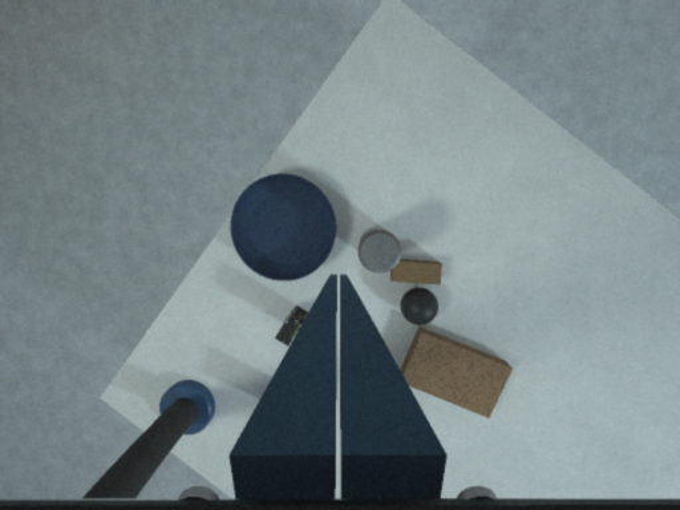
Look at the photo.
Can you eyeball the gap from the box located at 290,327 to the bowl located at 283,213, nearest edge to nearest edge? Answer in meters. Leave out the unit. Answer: 0.047
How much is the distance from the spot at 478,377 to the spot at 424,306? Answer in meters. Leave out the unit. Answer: 0.148
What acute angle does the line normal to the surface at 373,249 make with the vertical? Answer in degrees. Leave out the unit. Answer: 0
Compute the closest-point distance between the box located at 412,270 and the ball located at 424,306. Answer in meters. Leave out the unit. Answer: 0.007
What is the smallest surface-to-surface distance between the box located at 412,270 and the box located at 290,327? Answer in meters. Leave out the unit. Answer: 0.143
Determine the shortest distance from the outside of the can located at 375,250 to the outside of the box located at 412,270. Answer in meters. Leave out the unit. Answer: 0.006
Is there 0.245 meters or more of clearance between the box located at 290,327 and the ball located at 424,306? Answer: no
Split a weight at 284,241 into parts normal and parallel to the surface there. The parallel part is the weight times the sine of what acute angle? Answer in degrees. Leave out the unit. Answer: 0
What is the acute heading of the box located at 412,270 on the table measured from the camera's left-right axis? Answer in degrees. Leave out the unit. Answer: 3
